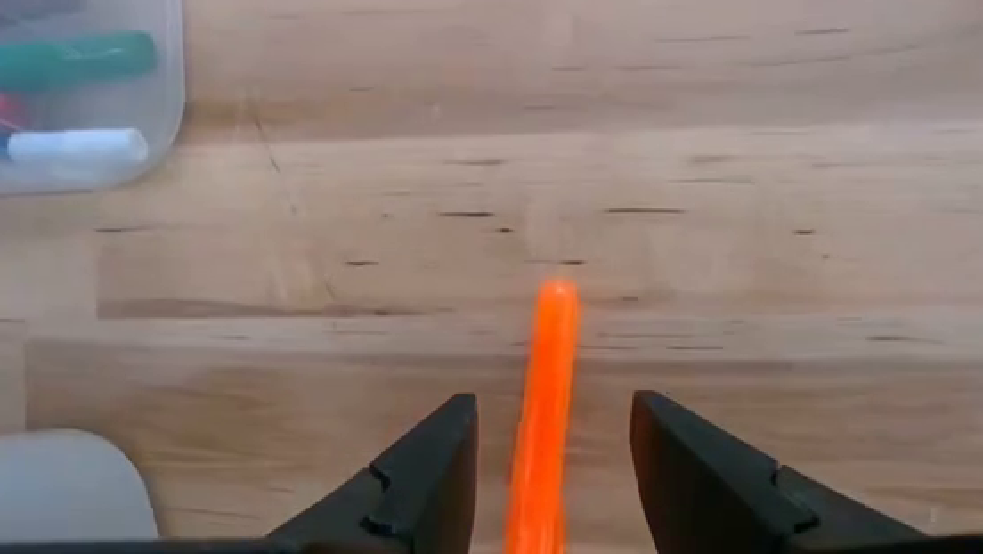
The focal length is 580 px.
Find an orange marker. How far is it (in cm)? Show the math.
Location: (542, 449)
Endpoints: (514, 455), (564, 458)
Size in pixels = √((564 - 514)² + (458 - 455)²) = 50 px
True size ≈ 1.2 cm
Distance from the camera = focal length × true size / size in pixels = 580 × 1.2 / 50 = 13.9 cm
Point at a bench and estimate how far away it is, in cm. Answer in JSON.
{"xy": [780, 209], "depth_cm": 15.3}
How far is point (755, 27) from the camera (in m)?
0.15
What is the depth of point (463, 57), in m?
0.16
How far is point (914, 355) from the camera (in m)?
0.15
